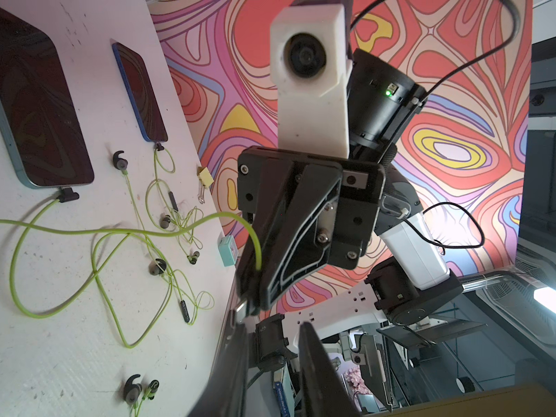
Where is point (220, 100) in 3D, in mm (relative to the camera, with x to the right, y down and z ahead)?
(-160, -281, 641)

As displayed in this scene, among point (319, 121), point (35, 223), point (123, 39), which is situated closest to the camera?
point (319, 121)

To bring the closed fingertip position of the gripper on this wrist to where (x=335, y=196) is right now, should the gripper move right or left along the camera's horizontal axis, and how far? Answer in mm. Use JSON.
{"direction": "right", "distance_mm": 38}

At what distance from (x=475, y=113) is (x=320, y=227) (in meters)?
0.779

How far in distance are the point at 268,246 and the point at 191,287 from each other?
1.203ft

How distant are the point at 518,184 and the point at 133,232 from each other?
102.6cm

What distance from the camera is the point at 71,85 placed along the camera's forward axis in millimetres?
258

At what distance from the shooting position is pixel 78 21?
0.961 ft

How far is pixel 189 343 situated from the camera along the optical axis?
0.378 metres

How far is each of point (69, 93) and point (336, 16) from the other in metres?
0.289

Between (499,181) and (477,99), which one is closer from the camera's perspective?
(477,99)

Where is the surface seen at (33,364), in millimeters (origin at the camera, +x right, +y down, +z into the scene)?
(-181, 108, 168)

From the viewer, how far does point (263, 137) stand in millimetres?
672

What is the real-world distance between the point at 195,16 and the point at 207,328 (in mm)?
692

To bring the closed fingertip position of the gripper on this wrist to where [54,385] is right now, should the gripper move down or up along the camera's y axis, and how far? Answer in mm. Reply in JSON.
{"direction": "down", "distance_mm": 80}

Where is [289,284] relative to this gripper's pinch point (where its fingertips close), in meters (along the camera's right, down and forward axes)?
(0.009, -0.012, 0.026)

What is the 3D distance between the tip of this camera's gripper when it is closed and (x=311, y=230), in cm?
7.0

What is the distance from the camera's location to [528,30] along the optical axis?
0.610 metres

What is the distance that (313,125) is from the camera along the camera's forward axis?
15.5cm

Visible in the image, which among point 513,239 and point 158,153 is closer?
point 158,153

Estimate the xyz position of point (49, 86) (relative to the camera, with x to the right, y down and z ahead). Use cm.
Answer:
(-22.6, -11.3, 22.1)

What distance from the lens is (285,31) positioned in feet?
0.375

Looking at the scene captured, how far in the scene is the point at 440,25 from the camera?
0.604m

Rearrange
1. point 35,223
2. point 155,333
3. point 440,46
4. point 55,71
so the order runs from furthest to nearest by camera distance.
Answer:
point 440,46 → point 155,333 → point 55,71 → point 35,223

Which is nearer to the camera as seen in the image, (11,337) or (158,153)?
(11,337)

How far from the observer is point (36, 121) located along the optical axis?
0.202m

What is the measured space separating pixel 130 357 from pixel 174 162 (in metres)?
0.331
